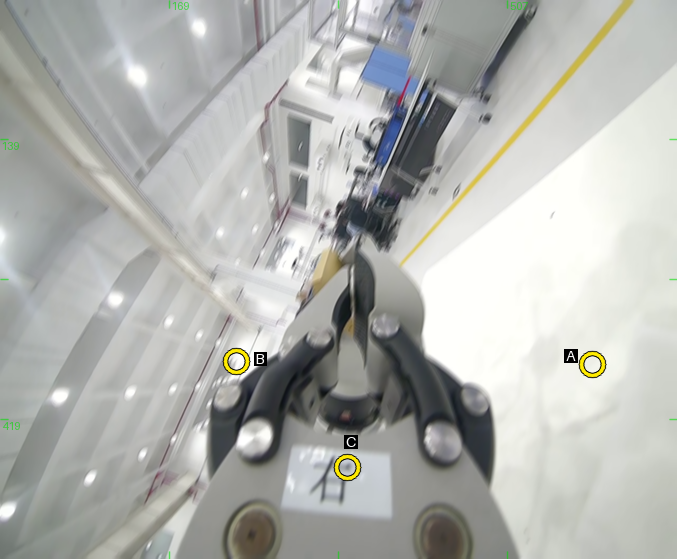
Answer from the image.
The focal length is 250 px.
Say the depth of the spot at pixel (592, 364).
Approximately 9.0 inches
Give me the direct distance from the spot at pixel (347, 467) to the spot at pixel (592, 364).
Approximately 12.0 inches
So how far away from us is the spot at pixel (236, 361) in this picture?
Approximately 288.0 inches
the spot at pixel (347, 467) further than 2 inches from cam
Yes
